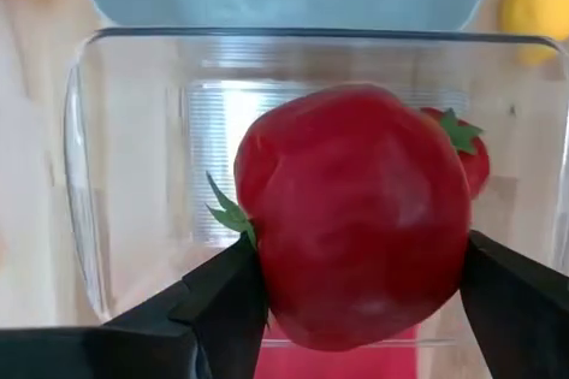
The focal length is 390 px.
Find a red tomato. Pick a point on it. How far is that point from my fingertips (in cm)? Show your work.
Where the fingertips would meet: pixel (364, 251), depth ≈ 11.0 cm
Red tomato: pixel (354, 208), depth ≈ 8.2 cm
Ahead = object depth - fingertip depth = 8.2 - 11.0 = -2.8 cm
Right of the fingertips ≈ -0.5 cm
Down from the fingertips ≈ -1.4 cm
Total distance = √(ahead² + right² + down²) = √((-2.8)² + (-0.5)² + (-1.4)²) = 3.2 cm
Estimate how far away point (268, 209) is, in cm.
8.8
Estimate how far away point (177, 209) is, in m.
0.291
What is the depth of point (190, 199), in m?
0.289
